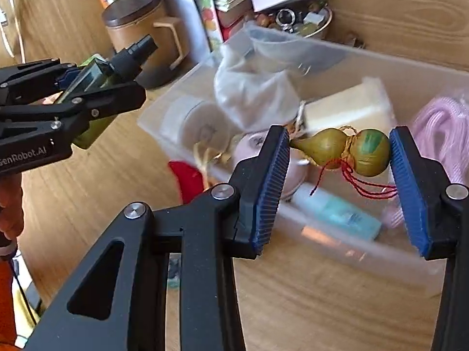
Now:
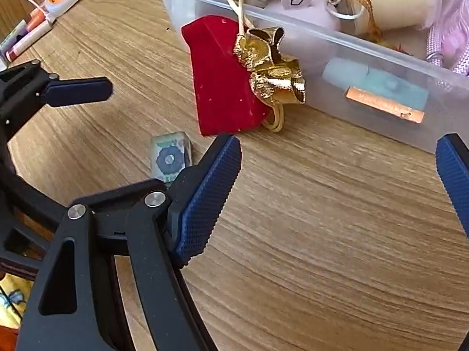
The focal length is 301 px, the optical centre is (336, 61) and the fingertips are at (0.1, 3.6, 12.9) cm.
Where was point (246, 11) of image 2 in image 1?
[210, 170]
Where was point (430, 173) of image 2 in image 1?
[377, 291]
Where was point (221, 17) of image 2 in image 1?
[194, 169]
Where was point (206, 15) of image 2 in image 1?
[183, 162]
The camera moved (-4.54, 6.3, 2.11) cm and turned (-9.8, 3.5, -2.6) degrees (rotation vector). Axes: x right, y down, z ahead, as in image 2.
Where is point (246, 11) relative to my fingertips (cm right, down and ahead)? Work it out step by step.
Same point in image 1: (210, 170)
Lens distortion: too large to triangulate
Depth ≈ 15.3 cm
Right of the camera = (x − centre x) × depth ÷ focal length = (246 − 336) × 15.3 ÷ 301 = -4.6 cm
Down from the camera = (y − centre y) × depth ÷ focal length = (11 − 61) × 15.3 ÷ 301 = -2.5 cm
Offset = (right, down, depth) − fingertips = (-4.6, -2.5, 15.3) − (0.1, 3.6, 12.9) = (-4.7, -6.1, 2.4) cm
Between the fingers? no
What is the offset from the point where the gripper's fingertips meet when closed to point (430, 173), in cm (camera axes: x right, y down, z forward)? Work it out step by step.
Same point in image 1: (377, 291)
Lens distortion: significant, but it mostly cancels in the depth
With the camera's turn undone = (377, 291) rotated by (9.8, -3.5, 2.6) degrees = (347, 218)
Disparity in x = 347 − 430 = -83 px
Pixels from centre = 347 − 336 = 11 px
Depth = (focal length × move right − pixels from centre × move ahead) ÷ disparity = (301 × (-4.54) − 11 × 2.11) ÷ (-83) = (-1366.54 − 23.21) ÷ (-83) = -1389.75 ÷ (-83) = 16.7 cm
Right of the camera ≈ 5.7 cm
Down from the camera ≈ 6.8 cm
Offset = (right, down, depth) − fingertips = (5.7, 6.8, 16.7) − (0.1, 3.6, 12.9) = (5.6, 3.2, 3.8) cm
Between the fingers? no
